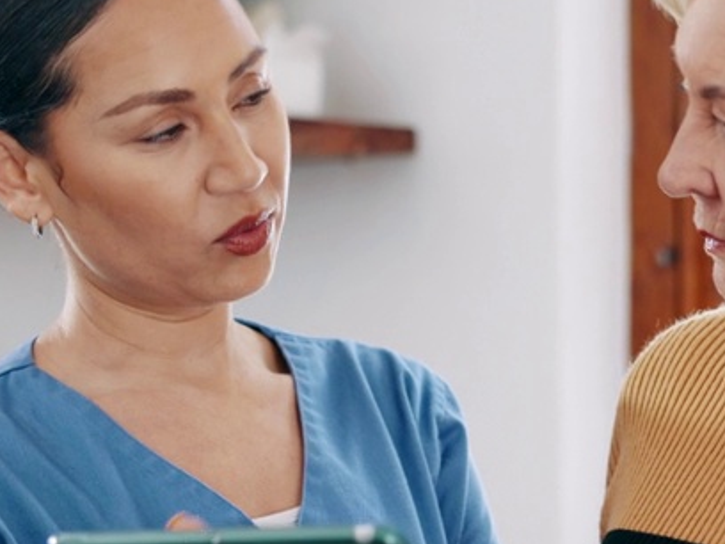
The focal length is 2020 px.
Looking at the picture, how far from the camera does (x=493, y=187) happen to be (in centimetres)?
231

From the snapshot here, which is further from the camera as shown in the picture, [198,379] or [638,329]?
[638,329]

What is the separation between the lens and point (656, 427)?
1.39m

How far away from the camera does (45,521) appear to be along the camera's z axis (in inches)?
50.1

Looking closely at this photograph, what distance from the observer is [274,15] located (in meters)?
2.30

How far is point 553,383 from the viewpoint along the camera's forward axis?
7.45 ft

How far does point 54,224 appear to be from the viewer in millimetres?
1357

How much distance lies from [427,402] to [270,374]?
0.13 meters

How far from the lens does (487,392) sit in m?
2.33

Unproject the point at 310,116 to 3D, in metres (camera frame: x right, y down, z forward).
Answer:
(-0.06, -0.18, 2.34)

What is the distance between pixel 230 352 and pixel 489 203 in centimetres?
94

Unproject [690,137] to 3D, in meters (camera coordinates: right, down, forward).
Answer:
(0.20, -0.08, 1.24)

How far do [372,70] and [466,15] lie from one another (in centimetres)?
14

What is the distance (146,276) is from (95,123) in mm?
103

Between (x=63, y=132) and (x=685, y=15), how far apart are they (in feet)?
1.31

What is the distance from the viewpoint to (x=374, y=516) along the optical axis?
1.38 metres

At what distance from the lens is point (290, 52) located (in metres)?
2.30

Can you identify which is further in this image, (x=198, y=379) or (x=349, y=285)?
(x=349, y=285)

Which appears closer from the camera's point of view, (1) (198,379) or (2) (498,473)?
(1) (198,379)

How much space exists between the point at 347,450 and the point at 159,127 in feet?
0.89

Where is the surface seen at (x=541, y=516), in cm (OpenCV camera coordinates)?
(20, 28, 228)
